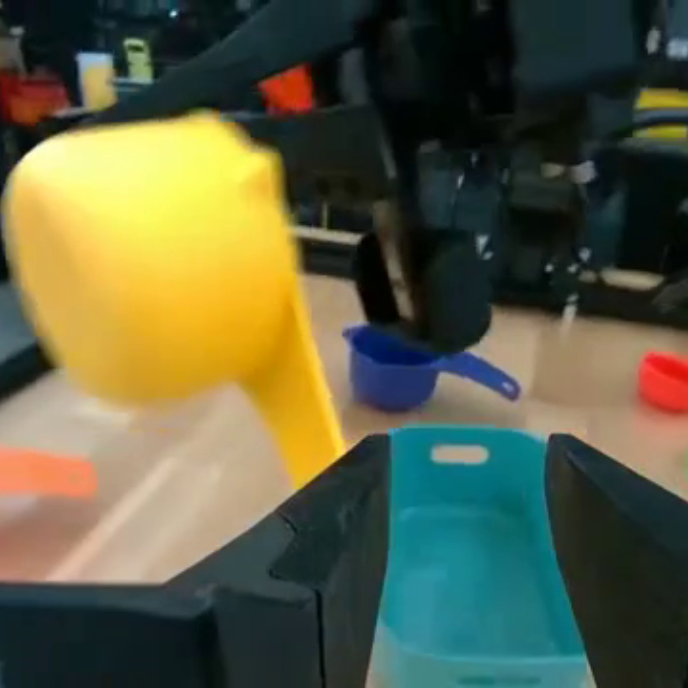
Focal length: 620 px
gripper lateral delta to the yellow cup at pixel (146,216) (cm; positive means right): -7.1
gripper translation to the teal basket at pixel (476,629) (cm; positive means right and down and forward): [2.4, 18.3, 14.8]
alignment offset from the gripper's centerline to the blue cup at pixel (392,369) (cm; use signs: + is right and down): [-2.3, 11.7]
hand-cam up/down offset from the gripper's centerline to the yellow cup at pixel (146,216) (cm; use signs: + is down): -3.6
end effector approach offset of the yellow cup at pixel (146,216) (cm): 4.8
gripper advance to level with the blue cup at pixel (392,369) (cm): 33.6
